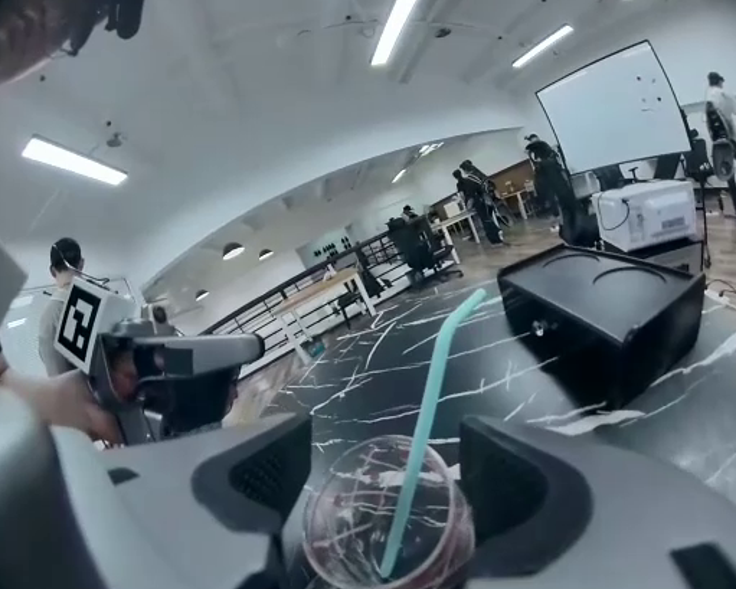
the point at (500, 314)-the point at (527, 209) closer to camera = The point at (500, 314).
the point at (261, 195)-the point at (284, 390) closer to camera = The point at (284, 390).
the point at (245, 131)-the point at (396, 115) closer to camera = The point at (245, 131).
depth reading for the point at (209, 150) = 2.56 meters.
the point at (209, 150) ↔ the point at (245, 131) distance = 0.60 meters.
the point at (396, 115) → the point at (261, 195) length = 2.54 meters.
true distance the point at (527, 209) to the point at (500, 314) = 6.06 meters.
